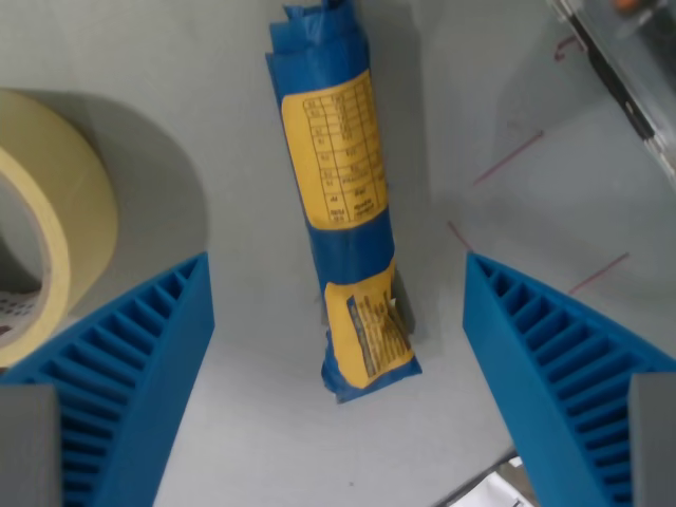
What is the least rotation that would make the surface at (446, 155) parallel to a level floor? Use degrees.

0°

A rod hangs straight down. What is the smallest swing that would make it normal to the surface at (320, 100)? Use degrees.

21°

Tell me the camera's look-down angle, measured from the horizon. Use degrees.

68°

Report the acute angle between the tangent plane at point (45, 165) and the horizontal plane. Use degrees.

90°

